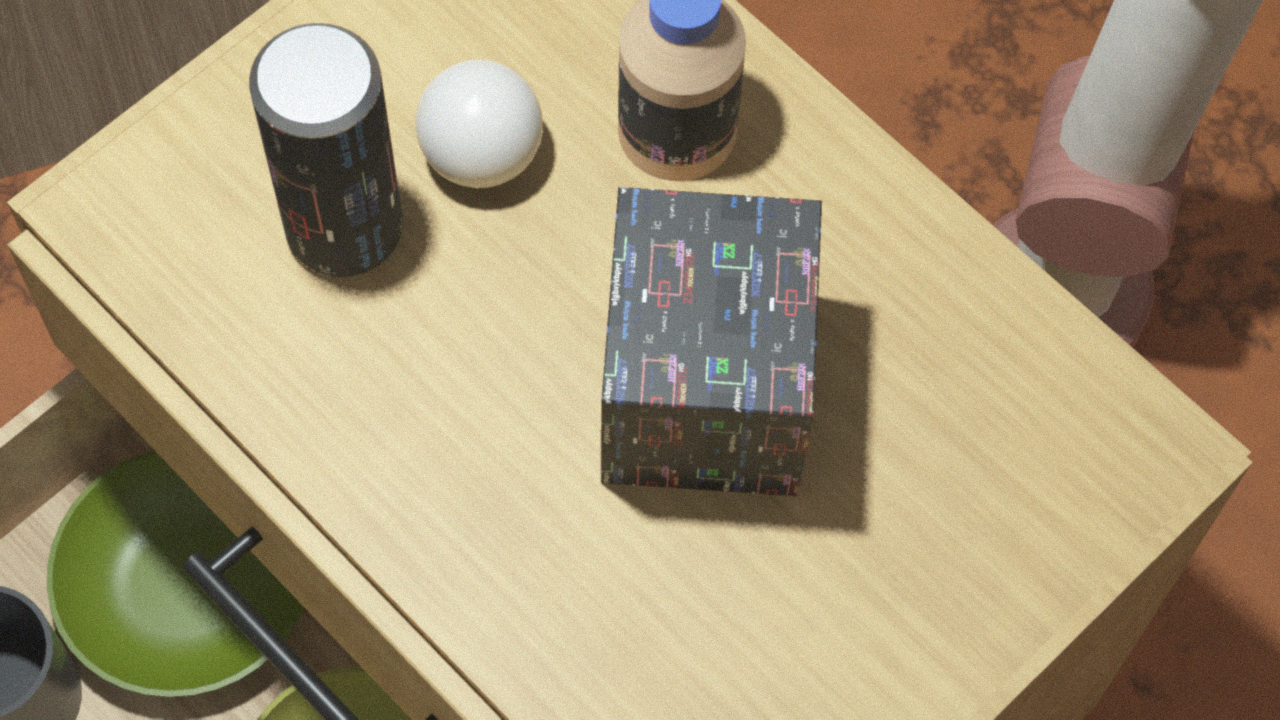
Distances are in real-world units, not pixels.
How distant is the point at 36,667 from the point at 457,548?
326mm

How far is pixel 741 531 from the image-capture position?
41.77 inches

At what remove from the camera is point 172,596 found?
128.9 centimetres

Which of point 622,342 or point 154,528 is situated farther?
point 154,528

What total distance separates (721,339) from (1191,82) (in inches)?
13.53

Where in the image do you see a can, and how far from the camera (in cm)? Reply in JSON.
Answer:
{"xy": [328, 147], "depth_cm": 99.7}

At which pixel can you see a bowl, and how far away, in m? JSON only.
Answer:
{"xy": [146, 589], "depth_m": 1.291}

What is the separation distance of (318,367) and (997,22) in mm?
668

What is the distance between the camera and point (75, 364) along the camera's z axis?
1.210 metres

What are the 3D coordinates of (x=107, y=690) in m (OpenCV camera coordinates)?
(-0.272, 0.169, 1.272)

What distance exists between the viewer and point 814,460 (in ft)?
3.527

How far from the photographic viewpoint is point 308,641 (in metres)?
1.285

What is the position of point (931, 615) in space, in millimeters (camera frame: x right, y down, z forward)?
(123, 107, 1047)

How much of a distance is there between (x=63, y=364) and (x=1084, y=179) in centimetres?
61.4

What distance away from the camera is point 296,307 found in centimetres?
110.1

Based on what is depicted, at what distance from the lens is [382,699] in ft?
4.107

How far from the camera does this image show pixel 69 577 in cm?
127.8

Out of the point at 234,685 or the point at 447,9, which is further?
the point at 234,685

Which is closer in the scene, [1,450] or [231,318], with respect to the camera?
[231,318]
